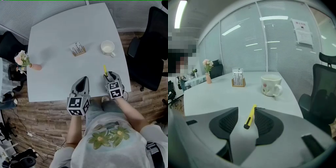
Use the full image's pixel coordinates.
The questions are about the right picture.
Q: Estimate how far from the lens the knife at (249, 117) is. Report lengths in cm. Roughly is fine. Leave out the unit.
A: 14
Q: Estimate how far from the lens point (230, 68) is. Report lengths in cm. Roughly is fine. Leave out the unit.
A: 113
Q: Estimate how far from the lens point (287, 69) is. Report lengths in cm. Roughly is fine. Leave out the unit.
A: 74
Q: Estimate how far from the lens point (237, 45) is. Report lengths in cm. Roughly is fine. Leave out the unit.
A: 85
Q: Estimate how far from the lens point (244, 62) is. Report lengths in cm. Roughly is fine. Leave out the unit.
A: 95
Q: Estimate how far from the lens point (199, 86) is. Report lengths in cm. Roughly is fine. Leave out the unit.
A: 40
